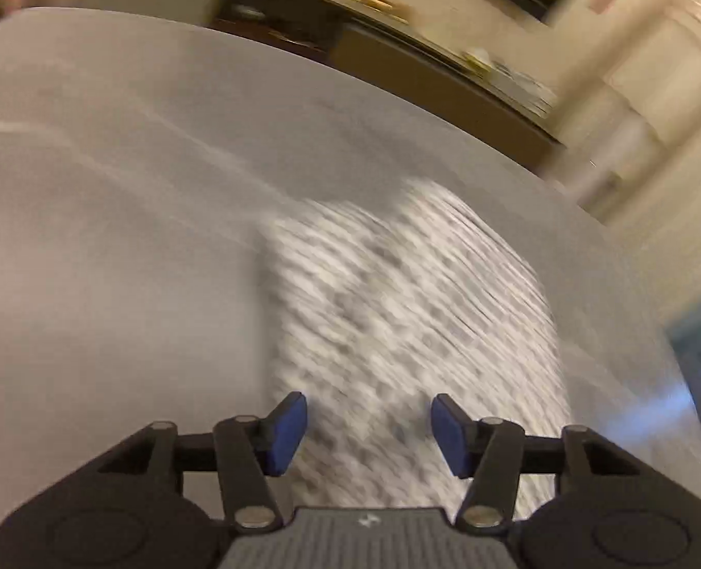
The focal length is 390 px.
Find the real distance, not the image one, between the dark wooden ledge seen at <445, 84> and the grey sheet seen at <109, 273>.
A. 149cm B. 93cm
A.
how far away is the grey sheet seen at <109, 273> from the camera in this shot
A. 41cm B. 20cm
B.
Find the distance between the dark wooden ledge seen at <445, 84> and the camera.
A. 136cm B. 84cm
A.
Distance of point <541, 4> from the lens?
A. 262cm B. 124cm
B.
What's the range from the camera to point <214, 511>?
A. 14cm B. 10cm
A.
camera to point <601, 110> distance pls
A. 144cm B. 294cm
A.
